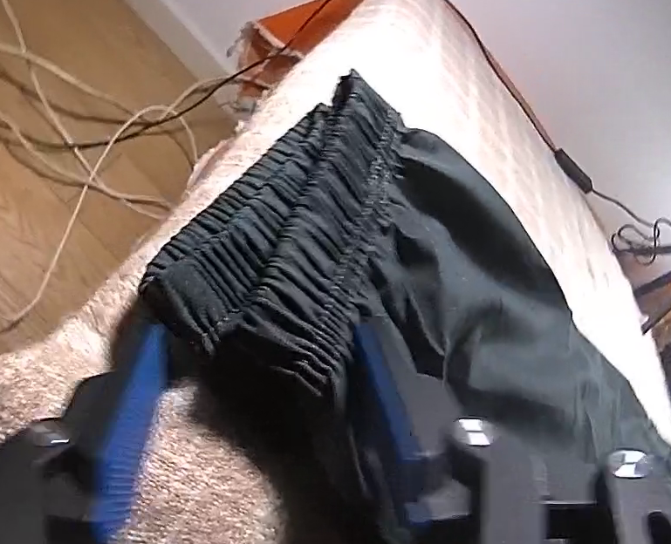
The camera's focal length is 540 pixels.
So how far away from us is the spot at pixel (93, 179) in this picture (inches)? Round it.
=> 20
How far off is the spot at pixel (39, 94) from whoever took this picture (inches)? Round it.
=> 18
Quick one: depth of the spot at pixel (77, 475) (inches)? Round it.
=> 3
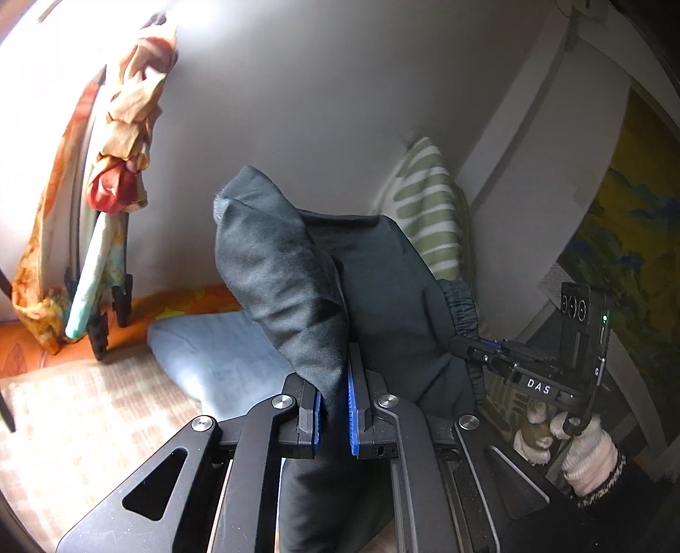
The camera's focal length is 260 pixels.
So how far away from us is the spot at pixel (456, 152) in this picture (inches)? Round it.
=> 28
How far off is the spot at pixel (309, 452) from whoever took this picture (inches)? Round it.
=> 3
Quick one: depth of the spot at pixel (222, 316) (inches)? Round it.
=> 10
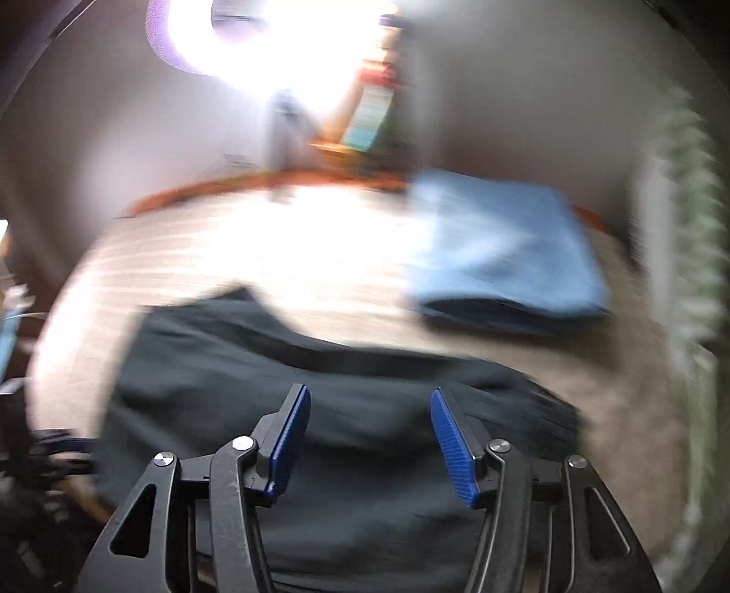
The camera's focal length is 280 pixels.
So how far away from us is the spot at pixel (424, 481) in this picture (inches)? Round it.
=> 7
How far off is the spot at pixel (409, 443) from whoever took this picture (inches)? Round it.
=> 7
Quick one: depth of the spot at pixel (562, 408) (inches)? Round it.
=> 8
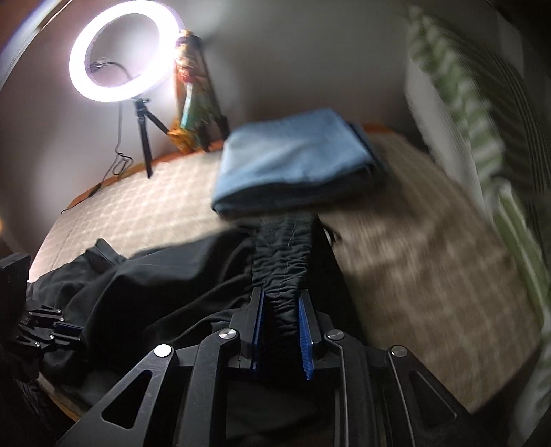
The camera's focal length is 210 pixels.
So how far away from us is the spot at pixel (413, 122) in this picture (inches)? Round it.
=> 16
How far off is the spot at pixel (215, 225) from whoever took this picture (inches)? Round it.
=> 11
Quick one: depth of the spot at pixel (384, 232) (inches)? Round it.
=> 9
